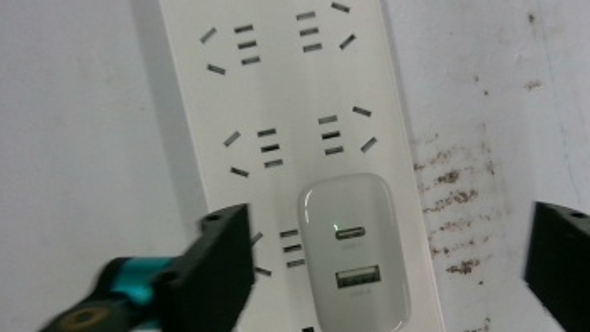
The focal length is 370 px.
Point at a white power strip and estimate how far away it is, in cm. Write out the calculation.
Location: (283, 63)
Edges: (208, 208), (413, 167)
Size in the image = √((413 - 208)² + (208 - 167)²) = 209 px
Real size ≈ 8.5 cm
Depth = focal length · real size / size in the image = 370 · 8.5 / 209 = 15.0 cm
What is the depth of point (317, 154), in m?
0.150
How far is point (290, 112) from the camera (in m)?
0.148
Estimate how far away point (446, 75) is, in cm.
17.7
